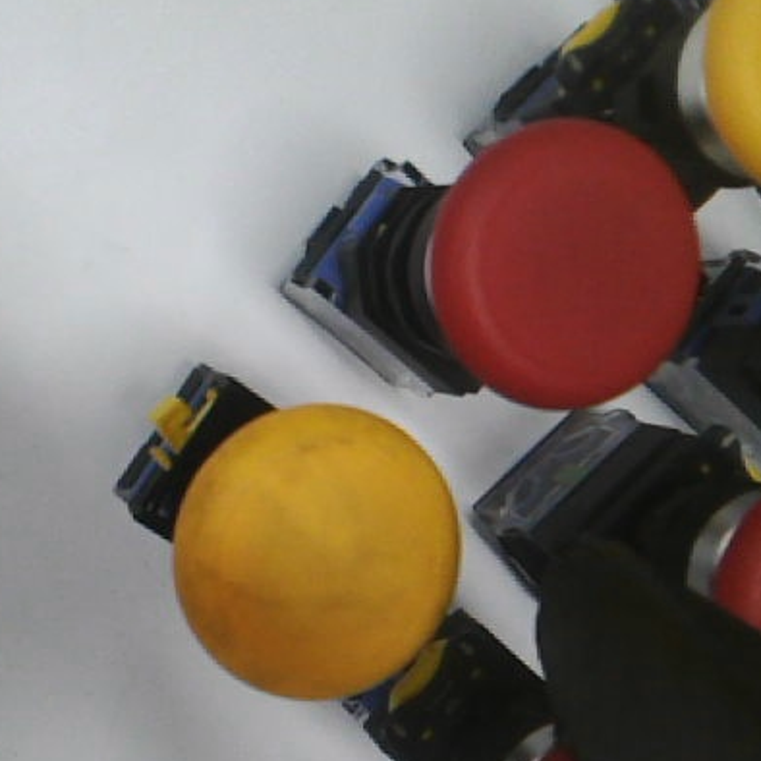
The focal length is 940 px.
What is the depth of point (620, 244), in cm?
12.5
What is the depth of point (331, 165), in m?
0.194
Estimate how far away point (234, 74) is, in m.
0.188
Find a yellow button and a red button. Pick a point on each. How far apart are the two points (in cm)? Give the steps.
Yellow button: at (315, 549), depth ~ 11.9 cm
Red button: at (563, 257), depth ~ 12.4 cm
Gap across the image ~ 4.9 cm
Depth gap = 12.4 - 11.9 = 0.5 cm
Distance = sqrt(gap across the image**2 + depth gap**2) = sqrt(4.9**2 + 0.5**2) = 4.9 cm
